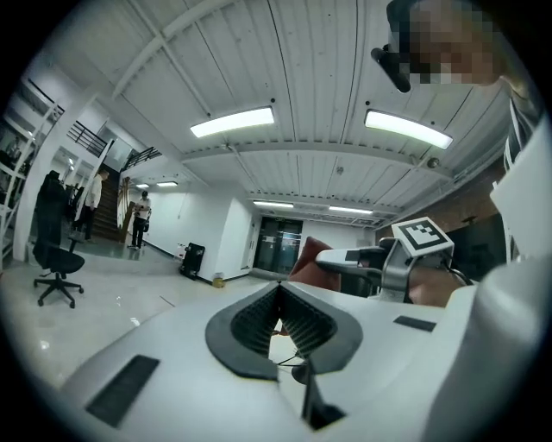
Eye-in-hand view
**Question:** Can you tell how far the cloth seen at x=312, y=260 is from the camera, in m? Just the number.
**Answer:** 0.22

**Question:** How far off is the spot at pixel x=171, y=274 from whoever took this picture, in m? Just the number.
**Answer:** 2.60

**Question:** Work out how far the spot at pixel x=235, y=159 is from the camera's viewpoint. Give it in m. Just the number.
**Answer:** 2.63

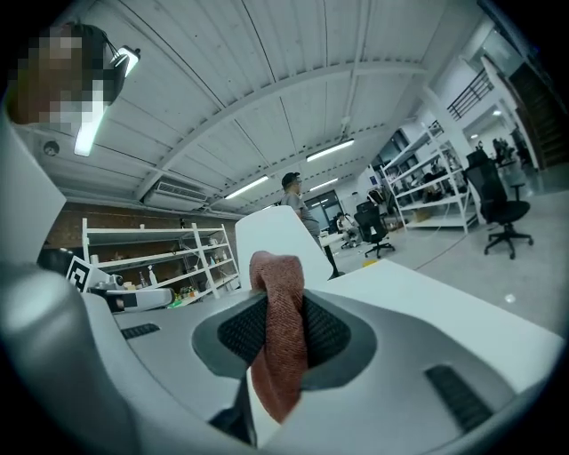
**Question:** Can you tell how far the spot at pixel x=325, y=197 is from the camera, in m? Just the number.
**Answer:** 5.05

**Question:** How far off is the spot at pixel x=380, y=253 from whoever took this picture, in m? Just the number.
**Answer:** 2.52

**Question:** Work out how far the spot at pixel x=222, y=158 is from the camera's viewpoint. Give it in m. Just the number.
**Answer:** 2.43

